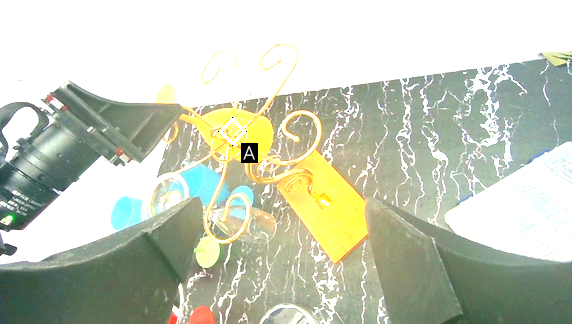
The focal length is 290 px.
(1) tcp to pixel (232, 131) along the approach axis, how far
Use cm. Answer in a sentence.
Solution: The remaining forward travel before the fingers are even with pixel (232, 131) is 17.0 cm.
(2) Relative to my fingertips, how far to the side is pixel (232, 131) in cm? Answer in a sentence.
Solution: For the fingers to line up with pixel (232, 131), the hand should shift 6.0 cm to the left.
